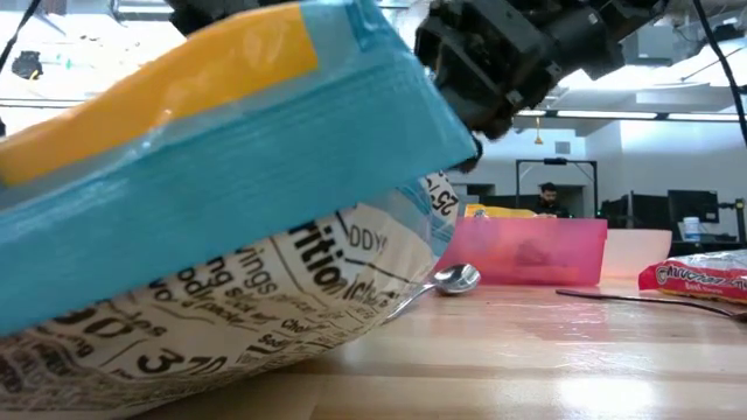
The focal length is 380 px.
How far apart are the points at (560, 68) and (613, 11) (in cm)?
8.3
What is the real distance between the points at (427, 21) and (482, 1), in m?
0.09
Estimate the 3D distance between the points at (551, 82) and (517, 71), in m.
0.09
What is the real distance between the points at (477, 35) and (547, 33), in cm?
8.8
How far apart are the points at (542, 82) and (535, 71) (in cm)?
7.2
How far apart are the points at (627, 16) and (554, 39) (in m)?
0.08
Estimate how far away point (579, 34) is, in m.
0.30
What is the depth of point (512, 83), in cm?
23.9
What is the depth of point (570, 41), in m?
0.30
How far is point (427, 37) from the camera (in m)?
0.32
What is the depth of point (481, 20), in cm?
25.4
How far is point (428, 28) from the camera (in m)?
0.30
